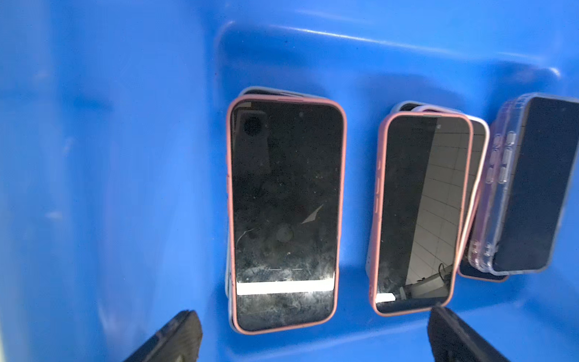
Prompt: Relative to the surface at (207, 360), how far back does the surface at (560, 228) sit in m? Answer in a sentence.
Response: Depth-wise, the surface at (560, 228) exceeds the surface at (207, 360) by 0.041 m.

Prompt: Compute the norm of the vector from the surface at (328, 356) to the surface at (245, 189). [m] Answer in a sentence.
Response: The segment joining the surface at (328, 356) and the surface at (245, 189) has a length of 0.168 m.

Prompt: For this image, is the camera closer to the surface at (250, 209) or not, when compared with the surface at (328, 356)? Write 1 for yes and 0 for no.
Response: 1

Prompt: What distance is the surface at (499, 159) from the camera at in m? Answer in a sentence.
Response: In this image, the depth of the surface at (499, 159) is roughly 0.200 m.

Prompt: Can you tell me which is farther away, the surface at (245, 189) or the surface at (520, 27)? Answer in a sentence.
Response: From the camera's viewpoint, the farther of the surface at (245, 189) and the surface at (520, 27) is the surface at (520, 27).

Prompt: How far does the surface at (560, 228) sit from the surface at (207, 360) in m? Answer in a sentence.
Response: Going straight from the surface at (207, 360) to the surface at (560, 228) covers 0.340 m.

